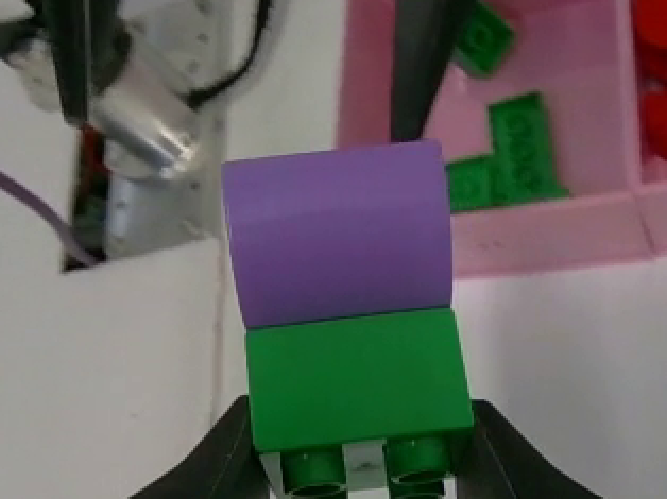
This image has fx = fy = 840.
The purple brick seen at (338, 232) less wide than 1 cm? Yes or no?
No.
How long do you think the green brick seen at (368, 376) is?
3.1 cm.
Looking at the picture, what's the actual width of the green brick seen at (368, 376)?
1.8 cm.
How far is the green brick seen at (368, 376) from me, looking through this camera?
12.1 cm.
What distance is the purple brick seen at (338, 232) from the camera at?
12.0 cm.
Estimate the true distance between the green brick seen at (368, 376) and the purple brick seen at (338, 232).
2.1 cm.
